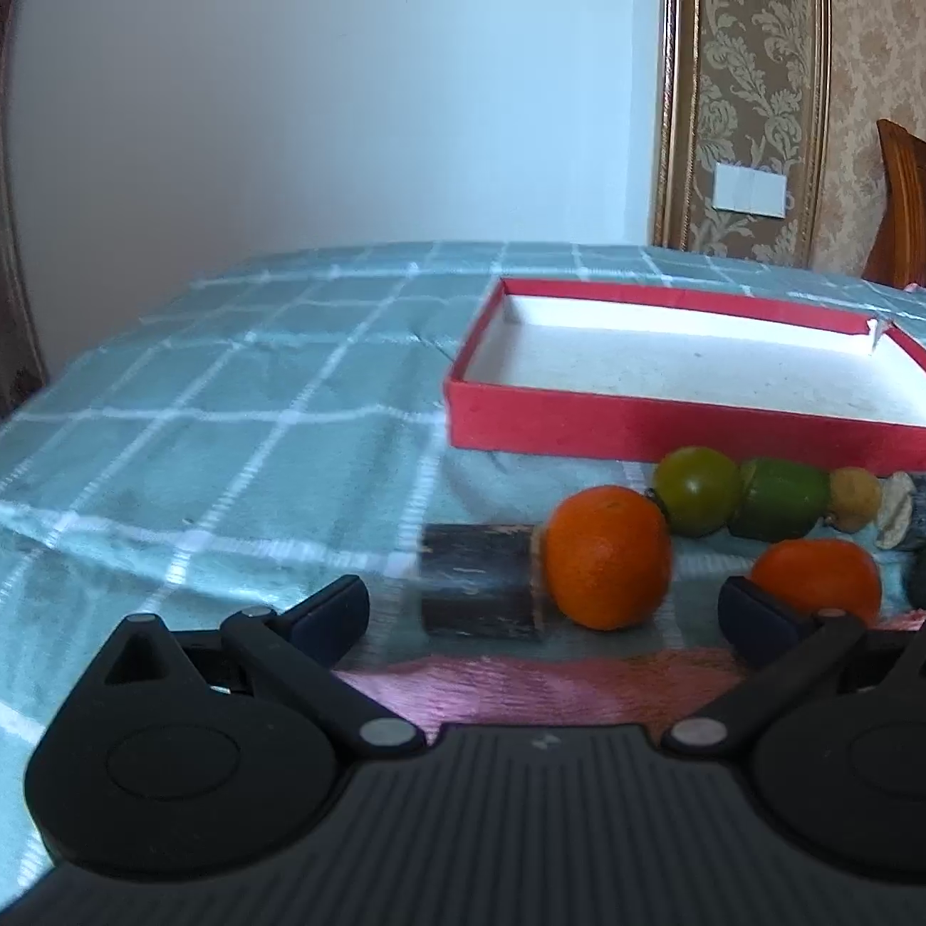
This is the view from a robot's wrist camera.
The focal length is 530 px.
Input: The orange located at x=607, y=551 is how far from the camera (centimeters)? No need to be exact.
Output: Roughly 14 centimeters
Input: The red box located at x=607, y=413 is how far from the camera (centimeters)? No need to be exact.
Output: Roughly 22 centimeters
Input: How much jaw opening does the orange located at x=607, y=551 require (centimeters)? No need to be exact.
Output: Roughly 4 centimeters
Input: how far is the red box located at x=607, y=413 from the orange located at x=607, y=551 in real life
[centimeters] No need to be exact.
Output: Roughly 9 centimeters
